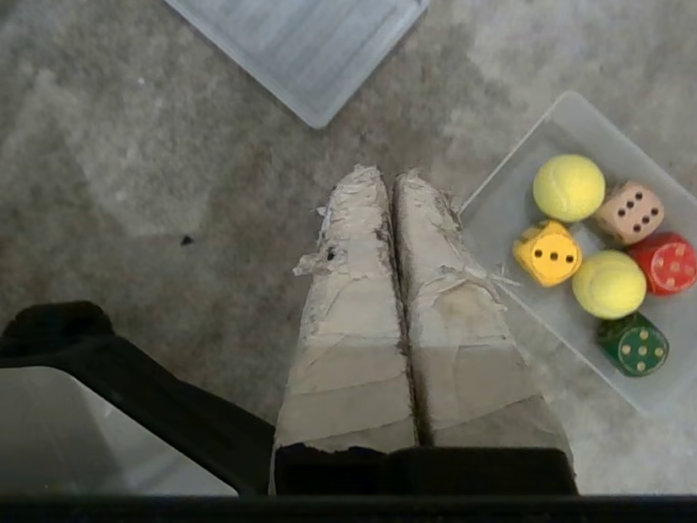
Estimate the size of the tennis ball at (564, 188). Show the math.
True size ≈ 6.2 cm
Edges: (533, 188), (604, 188)
Size in pixels = 604 − 533 = 71 px
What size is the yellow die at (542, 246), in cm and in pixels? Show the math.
True size ≈ 5.9 cm
Edges: (526, 230), (571, 275)
Size in pixels = √((571 − 526)² + (275 − 230)²) = 64 px
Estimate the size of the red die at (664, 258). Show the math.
True size ≈ 5.8 cm
Edges: (652, 235), (682, 291)
Size in pixels = √((682 − 652)² + (291 − 235)²) = 64 px
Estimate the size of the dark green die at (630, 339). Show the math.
True size ≈ 5.8 cm
Edges: (613, 320), (656, 369)
Size in pixels = √((656 − 613)² + (369 − 320)²) = 65 px
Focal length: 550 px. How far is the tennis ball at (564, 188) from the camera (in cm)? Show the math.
Depth = focal length × true size ÷ size in pixels = 550 × 6.2 ÷ 71 = 48.0 cm
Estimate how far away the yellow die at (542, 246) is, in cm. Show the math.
Depth = focal length × true size ÷ size in pixels = 550 × 5.9 ÷ 64 = 50.7 cm
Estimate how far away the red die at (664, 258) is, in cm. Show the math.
Depth = focal length × true size ÷ size in pixels = 550 × 5.8 ÷ 64 = 49.8 cm
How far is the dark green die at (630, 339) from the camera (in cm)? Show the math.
Depth = focal length × true size ÷ size in pixels = 550 × 5.8 ÷ 65 = 49.1 cm
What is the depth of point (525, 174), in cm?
55.7
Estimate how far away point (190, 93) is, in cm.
58.1
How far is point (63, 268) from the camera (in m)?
0.604
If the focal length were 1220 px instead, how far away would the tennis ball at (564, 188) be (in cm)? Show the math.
Depth = focal length × true size ÷ size in pixels = 1220 × 6.2 ÷ 71 = 106.5 cm
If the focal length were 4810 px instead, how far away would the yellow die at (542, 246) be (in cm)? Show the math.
Depth = focal length × true size ÷ size in pixels = 4810 × 5.9 ÷ 64 = 443.4 cm
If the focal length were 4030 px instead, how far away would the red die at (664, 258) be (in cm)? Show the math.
Depth = focal length × true size ÷ size in pixels = 4030 × 5.8 ÷ 64 = 365.2 cm
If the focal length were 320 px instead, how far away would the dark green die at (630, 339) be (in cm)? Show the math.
Depth = focal length × true size ÷ size in pixels = 320 × 5.8 ÷ 65 = 28.6 cm
